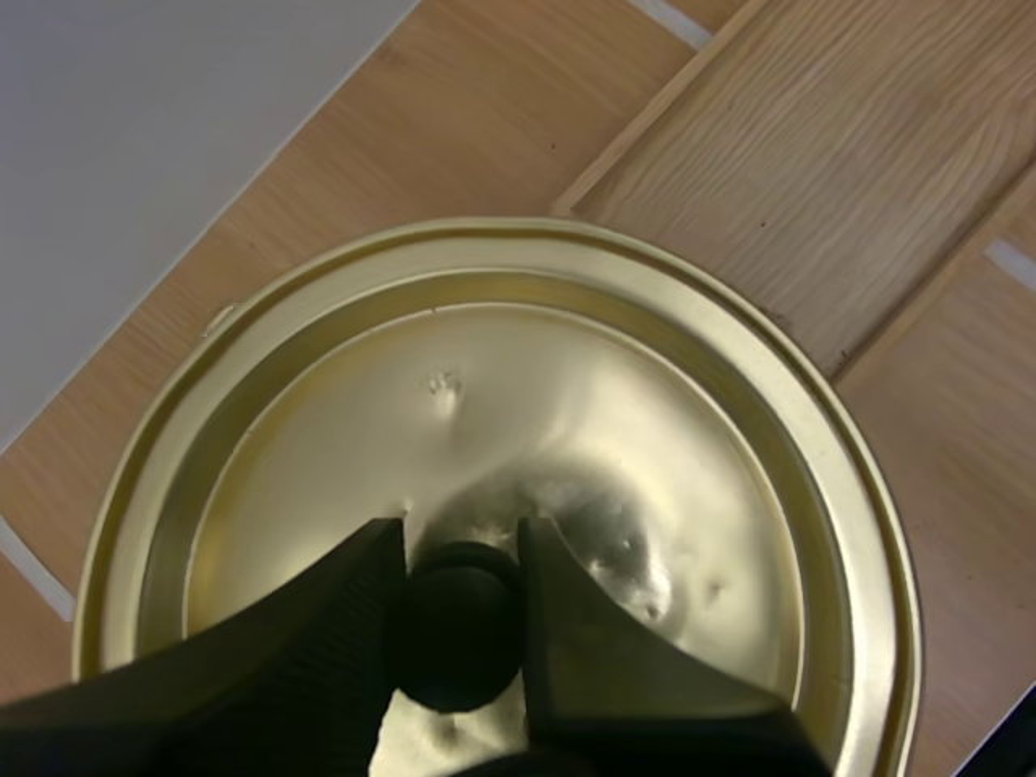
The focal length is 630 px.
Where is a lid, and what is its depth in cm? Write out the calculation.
Position in the image: (470, 376)
Edges: (141, 425), (897, 522)
Size in the image = sqrt((897 - 141)^2 + (522 - 425)^2) = 762 px
Physical size: about 16.2 cm
Depth = focal length * physical size / size in the image = 630 * 16.2 / 762 = 13.4 cm
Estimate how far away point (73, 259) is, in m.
0.36
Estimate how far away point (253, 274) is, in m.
0.35
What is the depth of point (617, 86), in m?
0.34
